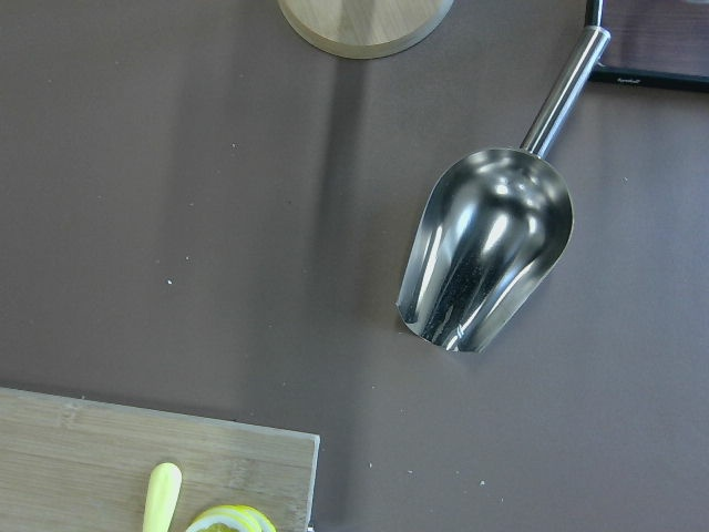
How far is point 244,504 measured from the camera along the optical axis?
1.197 feet

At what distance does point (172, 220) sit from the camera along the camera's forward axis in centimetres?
40.7

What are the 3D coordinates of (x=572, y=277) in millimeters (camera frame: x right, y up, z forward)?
(161, -10, 381)

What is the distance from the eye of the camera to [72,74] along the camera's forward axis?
0.43m

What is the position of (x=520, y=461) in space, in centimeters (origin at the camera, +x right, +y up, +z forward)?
(11.9, -14.3, 37.0)

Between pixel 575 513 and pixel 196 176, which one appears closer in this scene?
pixel 575 513

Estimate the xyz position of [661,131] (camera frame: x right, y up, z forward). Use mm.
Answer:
(232, 101, 387)

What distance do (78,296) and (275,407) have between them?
18.1 centimetres

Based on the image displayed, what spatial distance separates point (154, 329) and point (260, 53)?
23.7cm

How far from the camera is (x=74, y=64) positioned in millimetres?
428

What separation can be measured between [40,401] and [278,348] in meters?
0.18

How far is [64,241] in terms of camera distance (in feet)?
1.35

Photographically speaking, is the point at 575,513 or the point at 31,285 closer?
the point at 575,513

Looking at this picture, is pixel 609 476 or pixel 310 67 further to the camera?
pixel 310 67

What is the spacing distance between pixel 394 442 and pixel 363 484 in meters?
0.04

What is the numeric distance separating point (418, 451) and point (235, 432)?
13.4 cm

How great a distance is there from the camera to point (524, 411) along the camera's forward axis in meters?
0.37

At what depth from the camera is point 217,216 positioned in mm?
405

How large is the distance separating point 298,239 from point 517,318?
0.578 feet

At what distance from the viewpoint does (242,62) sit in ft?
1.37

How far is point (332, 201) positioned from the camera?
40.0 cm
